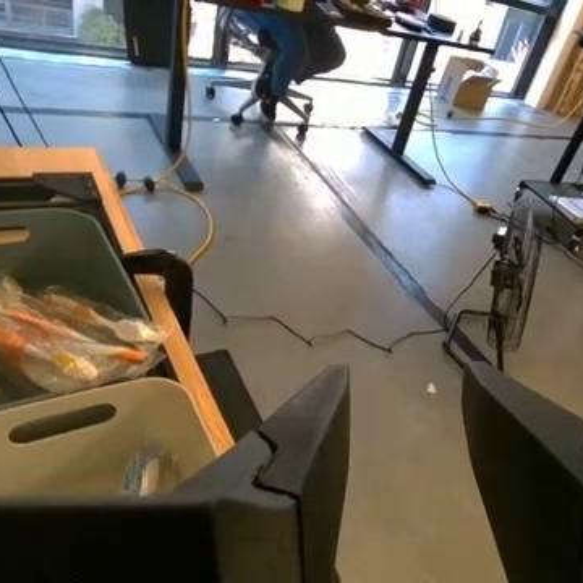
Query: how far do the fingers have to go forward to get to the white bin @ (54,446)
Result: The white bin @ (54,446) is 16.6 centimeters ahead.
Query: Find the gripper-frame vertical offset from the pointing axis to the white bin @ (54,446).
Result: Move 14.3 centimeters down.
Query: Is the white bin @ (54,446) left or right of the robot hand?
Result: From what I can see, left.
